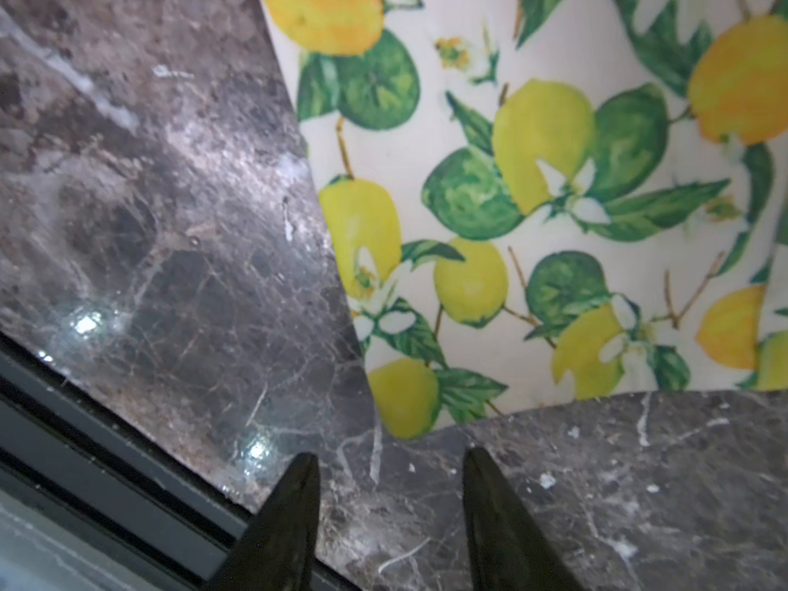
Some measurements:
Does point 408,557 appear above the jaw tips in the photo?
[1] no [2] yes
1
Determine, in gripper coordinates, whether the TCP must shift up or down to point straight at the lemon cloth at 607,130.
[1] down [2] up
2
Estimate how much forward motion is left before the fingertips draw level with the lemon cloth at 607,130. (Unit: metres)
0.022 m
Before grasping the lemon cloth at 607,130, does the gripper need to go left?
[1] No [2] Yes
1
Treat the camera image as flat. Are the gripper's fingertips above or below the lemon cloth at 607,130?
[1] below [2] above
1
